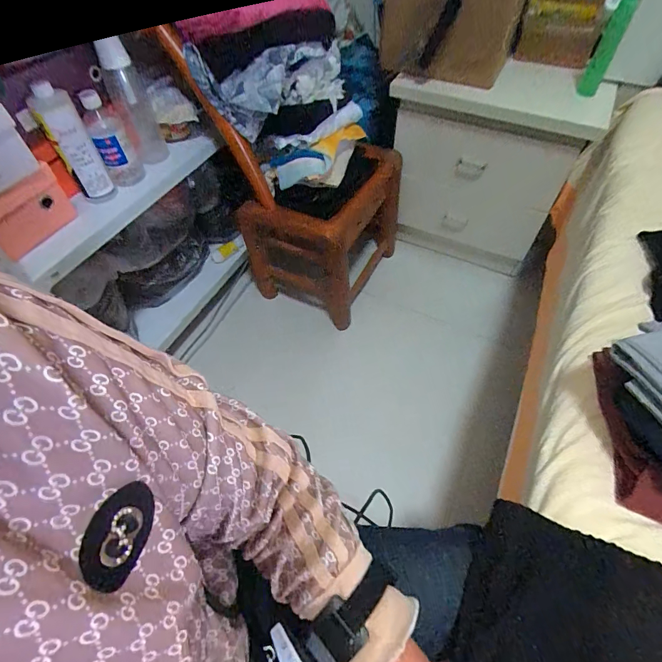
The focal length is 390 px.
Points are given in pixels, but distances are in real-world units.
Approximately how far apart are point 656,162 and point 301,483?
881 mm

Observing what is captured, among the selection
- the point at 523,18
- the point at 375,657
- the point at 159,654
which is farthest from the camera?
the point at 523,18

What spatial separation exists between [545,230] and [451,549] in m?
0.979

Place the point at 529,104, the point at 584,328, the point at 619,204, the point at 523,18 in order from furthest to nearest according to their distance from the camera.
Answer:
the point at 529,104
the point at 523,18
the point at 619,204
the point at 584,328

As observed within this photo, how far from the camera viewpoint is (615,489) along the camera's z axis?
1.407 ft

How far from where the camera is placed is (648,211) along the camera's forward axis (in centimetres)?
65.6

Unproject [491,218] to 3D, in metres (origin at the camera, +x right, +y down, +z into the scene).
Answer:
(0.473, -0.331, 1.158)

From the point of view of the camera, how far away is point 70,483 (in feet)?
0.475

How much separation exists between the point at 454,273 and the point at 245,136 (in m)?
0.820

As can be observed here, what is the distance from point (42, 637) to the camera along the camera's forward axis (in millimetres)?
127

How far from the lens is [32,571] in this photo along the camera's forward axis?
129mm

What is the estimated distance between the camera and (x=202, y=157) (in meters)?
0.919

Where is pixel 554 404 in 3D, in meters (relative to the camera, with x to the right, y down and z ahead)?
(0.294, 0.097, 0.517)

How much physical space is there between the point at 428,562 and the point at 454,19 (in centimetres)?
105.7

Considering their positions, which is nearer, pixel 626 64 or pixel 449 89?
pixel 449 89

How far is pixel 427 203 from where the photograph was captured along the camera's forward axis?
117.0 centimetres

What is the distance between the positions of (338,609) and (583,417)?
36.7 centimetres

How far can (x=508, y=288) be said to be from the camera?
127.8 centimetres

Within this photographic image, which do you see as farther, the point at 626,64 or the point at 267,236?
the point at 626,64

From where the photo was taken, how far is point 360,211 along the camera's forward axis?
1.030m

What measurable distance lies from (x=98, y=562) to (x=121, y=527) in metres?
0.013

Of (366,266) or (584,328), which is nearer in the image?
(584,328)

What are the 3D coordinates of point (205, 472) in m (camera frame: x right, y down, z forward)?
(-0.076, 0.086, 0.237)
